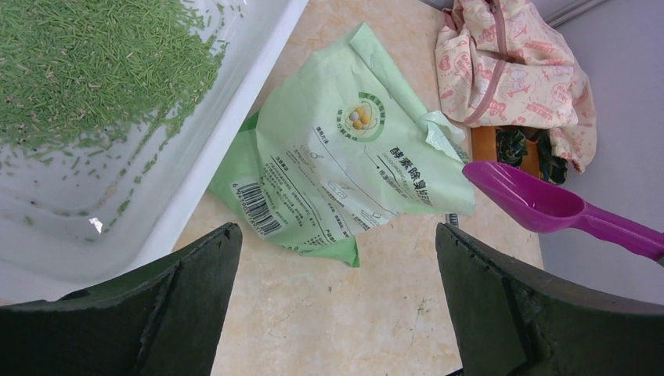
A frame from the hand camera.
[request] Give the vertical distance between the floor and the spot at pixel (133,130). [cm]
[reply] It's 0 centimeters up.
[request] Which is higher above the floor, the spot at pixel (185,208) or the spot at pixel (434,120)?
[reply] The spot at pixel (434,120) is higher.
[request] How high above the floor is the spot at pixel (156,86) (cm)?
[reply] Its height is 0 centimeters.
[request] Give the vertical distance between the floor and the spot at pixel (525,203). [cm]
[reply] It's 22 centimeters up.
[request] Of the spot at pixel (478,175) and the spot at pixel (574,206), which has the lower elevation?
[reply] The spot at pixel (478,175) is lower.
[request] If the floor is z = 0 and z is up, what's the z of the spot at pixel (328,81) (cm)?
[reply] It's 16 centimeters up.
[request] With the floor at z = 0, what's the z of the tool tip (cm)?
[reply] The tips are 27 centimeters up.
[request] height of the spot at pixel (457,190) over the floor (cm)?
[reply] It's 19 centimeters up.
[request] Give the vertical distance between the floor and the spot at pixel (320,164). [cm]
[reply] It's 13 centimeters up.
